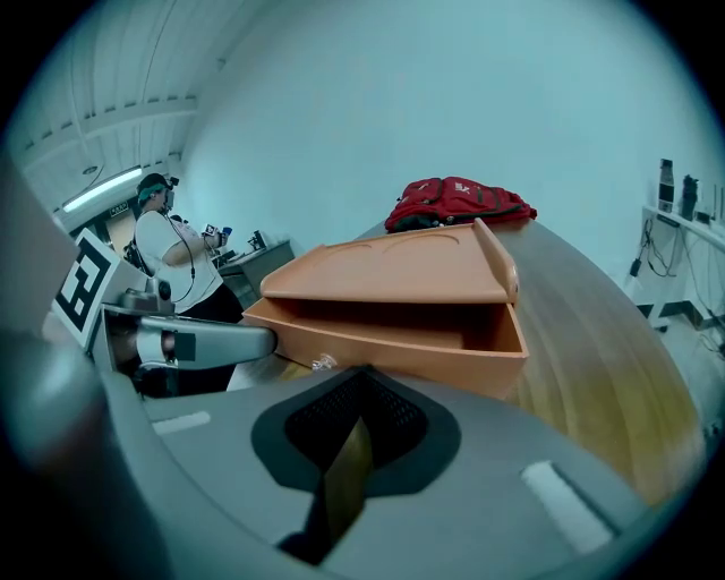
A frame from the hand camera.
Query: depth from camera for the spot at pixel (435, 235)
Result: 0.189m.
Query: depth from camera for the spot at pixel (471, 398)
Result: 0.069m.
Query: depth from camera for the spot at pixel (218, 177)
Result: 1.321m.
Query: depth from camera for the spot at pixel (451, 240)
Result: 0.163m.
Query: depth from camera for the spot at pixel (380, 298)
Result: 0.123m.
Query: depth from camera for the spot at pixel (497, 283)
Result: 0.091m.
